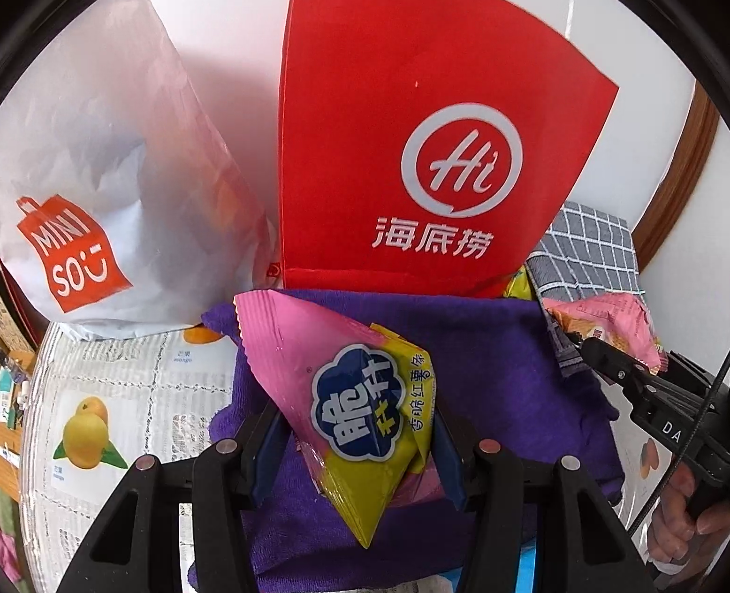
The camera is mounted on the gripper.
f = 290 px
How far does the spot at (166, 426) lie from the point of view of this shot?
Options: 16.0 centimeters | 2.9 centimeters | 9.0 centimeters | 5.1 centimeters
16.0 centimeters
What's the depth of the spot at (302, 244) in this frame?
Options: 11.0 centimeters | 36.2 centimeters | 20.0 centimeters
20.0 centimeters
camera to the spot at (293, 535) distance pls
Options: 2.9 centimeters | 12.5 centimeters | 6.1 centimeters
12.5 centimeters
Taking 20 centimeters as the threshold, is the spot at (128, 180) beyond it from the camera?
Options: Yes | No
No
